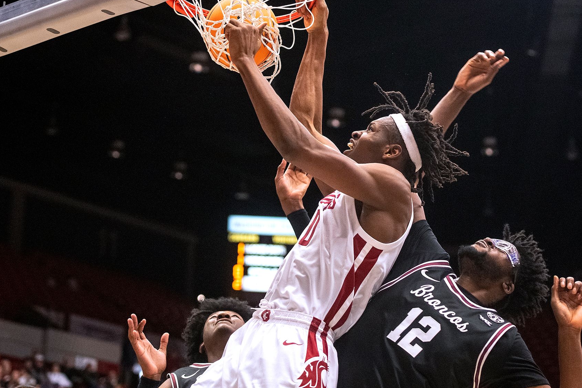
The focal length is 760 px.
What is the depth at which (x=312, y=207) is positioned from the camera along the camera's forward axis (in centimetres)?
1296

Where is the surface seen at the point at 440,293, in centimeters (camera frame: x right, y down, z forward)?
(50, 33, 255)

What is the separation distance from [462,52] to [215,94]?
158 inches

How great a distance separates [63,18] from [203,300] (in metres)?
1.55

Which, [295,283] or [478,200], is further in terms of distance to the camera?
[478,200]

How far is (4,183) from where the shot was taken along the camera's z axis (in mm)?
14912

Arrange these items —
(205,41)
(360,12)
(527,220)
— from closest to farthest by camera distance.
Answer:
(205,41), (360,12), (527,220)

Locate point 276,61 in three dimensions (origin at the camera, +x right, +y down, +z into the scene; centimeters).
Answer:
(-6, -53, 307)

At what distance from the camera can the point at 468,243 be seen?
1389 centimetres

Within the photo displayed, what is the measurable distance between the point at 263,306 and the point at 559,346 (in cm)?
97

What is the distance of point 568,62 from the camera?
928cm

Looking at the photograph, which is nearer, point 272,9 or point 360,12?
point 272,9

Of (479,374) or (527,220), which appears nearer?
(479,374)

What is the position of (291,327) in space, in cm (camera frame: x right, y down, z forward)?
(0, 41, 232)

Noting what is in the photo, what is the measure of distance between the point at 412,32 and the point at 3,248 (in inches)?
369

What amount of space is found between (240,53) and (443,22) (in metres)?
6.83

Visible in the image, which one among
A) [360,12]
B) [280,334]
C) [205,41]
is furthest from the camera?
[360,12]

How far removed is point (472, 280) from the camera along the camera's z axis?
2.88 m

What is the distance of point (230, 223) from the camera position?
11803 millimetres

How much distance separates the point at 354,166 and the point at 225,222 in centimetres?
1176

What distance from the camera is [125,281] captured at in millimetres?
16257

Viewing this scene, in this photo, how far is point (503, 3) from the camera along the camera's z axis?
839 cm

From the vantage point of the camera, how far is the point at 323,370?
2.29 meters
